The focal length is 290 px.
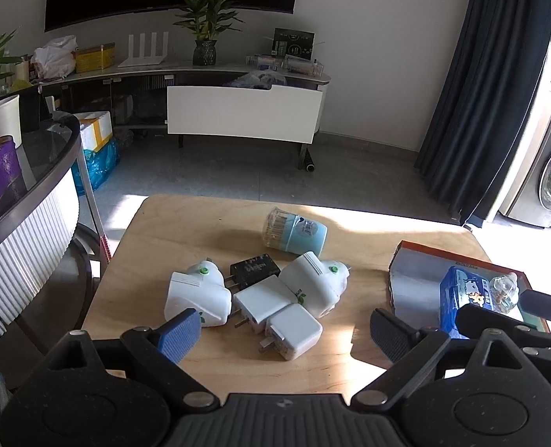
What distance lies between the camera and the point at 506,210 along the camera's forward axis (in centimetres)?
131.1

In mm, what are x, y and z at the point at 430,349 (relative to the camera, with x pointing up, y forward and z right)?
(-39, 76, 48)

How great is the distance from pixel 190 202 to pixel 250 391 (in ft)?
0.903

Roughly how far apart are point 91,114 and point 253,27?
2.697ft

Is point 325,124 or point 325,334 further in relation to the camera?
point 325,124

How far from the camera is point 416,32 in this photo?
1120 mm

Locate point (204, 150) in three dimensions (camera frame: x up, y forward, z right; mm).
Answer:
(355, 1357, -339)

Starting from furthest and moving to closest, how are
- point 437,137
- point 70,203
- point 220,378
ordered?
1. point 437,137
2. point 70,203
3. point 220,378

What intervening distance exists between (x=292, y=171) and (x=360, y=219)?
90.0 cm

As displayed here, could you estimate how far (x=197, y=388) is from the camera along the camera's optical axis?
0.062 m

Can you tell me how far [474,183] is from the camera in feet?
3.483

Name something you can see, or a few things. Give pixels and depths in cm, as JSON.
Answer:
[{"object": "small white charger", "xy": [294, 336], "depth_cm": 23.1}, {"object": "wooden table", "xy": [210, 228], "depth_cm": 36.7}, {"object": "black adapter", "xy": [255, 270], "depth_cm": 29.3}, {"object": "blue-labelled jar", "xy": [296, 234], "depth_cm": 32.2}]

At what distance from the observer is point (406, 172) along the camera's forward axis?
1.486m

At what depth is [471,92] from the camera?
3.298ft

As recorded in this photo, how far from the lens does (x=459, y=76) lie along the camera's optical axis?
43.13 inches

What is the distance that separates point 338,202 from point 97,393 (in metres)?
1.145

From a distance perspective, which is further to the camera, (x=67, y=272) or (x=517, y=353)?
(x=67, y=272)

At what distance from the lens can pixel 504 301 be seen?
25.6 cm
